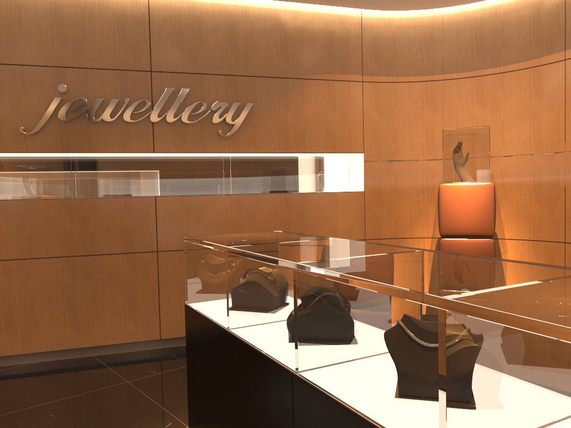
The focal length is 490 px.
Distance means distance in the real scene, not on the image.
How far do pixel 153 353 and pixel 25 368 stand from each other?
3.48 ft

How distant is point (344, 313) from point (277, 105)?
3.79m

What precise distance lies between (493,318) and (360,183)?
4327 mm

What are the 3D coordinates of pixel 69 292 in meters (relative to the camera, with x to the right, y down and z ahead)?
(-1.92, 0.70, 4.40)

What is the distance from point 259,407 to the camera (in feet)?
6.28

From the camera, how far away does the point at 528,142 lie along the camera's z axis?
480 centimetres

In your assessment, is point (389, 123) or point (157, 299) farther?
point (389, 123)

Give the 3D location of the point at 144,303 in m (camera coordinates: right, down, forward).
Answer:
(-1.31, 0.83, 4.60)

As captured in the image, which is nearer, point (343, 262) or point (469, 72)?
point (343, 262)

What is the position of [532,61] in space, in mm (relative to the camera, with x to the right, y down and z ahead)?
(2361, -1465, 4732)

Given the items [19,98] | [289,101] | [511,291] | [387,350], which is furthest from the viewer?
[289,101]

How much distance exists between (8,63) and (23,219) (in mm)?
1325

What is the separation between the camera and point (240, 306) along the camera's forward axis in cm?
206

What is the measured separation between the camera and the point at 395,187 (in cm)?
530

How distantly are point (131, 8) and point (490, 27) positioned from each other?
3.49 m

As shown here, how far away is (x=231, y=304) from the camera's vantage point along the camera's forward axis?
2152 mm

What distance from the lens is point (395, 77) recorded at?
5246 millimetres

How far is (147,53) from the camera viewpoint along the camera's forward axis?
453 centimetres

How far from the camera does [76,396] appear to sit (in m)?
3.62

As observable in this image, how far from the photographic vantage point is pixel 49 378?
3.99 metres

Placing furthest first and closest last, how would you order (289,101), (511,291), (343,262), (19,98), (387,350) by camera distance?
(289,101) → (19,98) → (343,262) → (387,350) → (511,291)

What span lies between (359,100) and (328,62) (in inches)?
20.0

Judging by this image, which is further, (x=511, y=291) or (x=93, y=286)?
(x=93, y=286)
